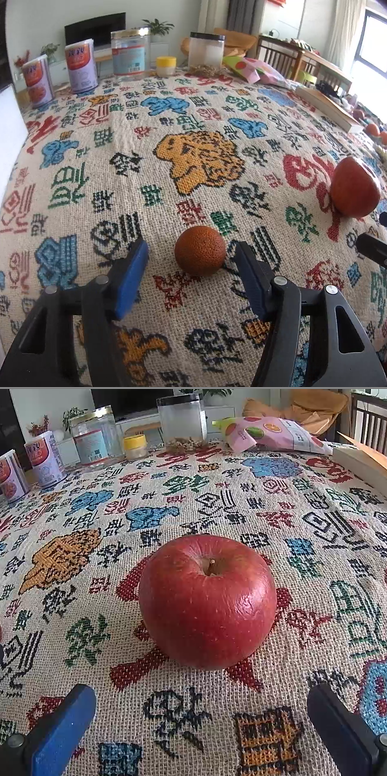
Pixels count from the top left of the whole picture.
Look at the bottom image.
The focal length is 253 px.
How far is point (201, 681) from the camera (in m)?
0.13
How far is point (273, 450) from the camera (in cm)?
36.2
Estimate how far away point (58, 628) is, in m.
0.17
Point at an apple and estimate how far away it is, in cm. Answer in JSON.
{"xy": [207, 600], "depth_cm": 10.2}
